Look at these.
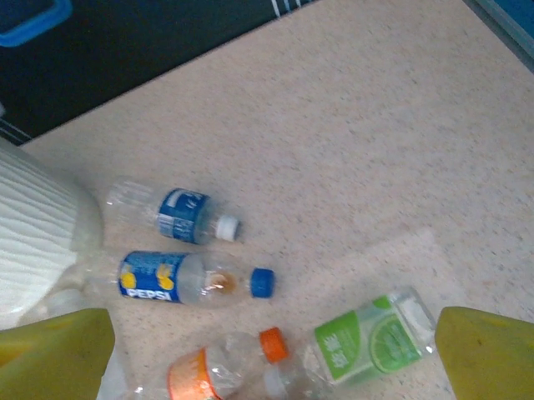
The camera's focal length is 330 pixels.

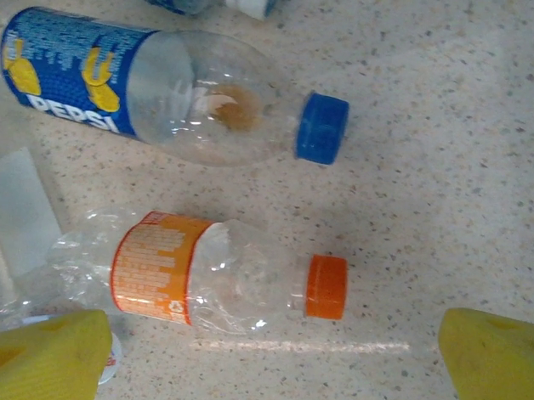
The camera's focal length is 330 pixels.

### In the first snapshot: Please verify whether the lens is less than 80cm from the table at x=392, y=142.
Yep.

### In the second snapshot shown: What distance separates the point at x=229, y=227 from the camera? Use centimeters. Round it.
Around 17cm.

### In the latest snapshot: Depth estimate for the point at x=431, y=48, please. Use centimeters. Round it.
Around 17cm.

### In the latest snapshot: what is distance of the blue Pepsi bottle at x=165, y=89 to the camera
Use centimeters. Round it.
Around 15cm.

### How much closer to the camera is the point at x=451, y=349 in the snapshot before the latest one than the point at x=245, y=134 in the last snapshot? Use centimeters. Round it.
6cm.

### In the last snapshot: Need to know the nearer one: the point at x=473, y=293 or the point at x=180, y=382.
The point at x=473, y=293.

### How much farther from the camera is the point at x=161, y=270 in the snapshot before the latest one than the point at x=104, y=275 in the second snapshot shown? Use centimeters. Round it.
18cm.

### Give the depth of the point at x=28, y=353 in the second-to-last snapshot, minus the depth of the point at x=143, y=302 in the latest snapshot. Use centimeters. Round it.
-9cm.

